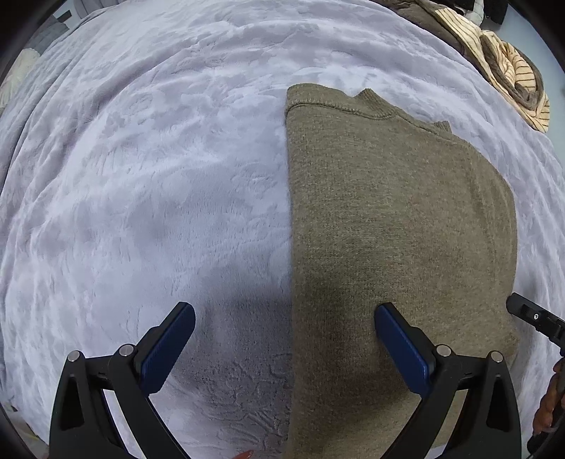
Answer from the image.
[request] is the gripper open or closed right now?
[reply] it's open
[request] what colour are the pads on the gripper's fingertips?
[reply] dark navy blue
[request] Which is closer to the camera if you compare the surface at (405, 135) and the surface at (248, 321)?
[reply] The surface at (248, 321) is closer to the camera.
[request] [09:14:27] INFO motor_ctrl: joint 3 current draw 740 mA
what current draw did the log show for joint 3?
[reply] the log shows joint 3 drawing 740 mA.
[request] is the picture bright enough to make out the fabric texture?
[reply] yes, it's well lit and the weave and wrinkles show up clearly.
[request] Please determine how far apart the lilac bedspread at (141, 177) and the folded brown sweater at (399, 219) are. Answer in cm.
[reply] It's about 20.5 centimetres.
